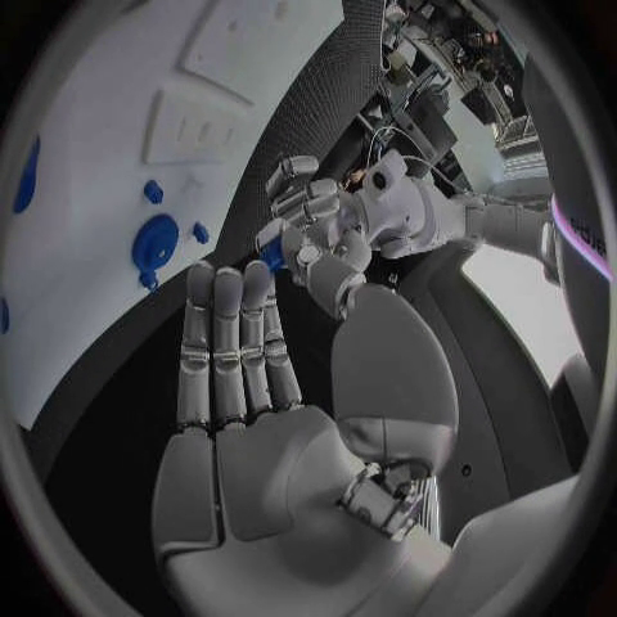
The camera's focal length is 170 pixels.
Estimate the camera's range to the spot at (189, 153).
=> 124 mm.
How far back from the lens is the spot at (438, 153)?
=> 735 mm.
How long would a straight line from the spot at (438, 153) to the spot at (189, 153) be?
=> 1334 mm.
